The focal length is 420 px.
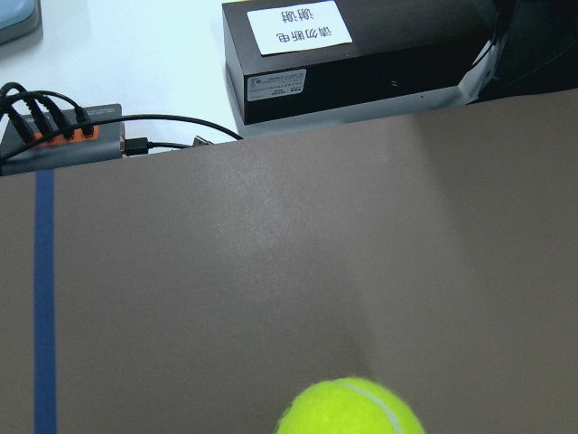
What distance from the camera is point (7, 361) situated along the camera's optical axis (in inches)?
7.58

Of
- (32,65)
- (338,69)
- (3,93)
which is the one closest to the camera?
(3,93)

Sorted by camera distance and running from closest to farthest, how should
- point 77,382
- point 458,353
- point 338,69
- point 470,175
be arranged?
point 77,382
point 458,353
point 470,175
point 338,69

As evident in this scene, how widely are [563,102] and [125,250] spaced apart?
300 millimetres

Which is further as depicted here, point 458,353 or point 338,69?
point 338,69

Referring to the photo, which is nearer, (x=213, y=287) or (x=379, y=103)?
(x=213, y=287)

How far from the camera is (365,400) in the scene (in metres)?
0.153

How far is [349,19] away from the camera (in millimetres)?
353

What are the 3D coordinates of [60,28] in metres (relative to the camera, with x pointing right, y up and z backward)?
(-0.217, 0.178, -0.395)

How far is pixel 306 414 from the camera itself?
154mm

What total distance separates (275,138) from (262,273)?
0.085 metres

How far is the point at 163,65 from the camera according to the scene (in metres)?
0.390

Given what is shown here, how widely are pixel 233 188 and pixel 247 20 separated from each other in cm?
17.7

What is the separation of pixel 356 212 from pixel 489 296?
0.085m

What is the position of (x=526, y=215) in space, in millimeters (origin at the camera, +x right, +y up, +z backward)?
(142, 0, -250)

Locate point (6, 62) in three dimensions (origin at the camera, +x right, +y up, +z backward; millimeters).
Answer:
(-253, 137, -371)

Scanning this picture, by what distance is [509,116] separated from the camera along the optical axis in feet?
0.915

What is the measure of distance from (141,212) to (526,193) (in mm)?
229

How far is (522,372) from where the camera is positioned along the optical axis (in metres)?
0.214

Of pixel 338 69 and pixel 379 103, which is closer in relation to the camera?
pixel 338 69

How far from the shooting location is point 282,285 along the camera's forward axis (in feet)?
0.720

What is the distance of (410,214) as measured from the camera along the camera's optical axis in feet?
0.797

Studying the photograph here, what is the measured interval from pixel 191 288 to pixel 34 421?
3.46 inches
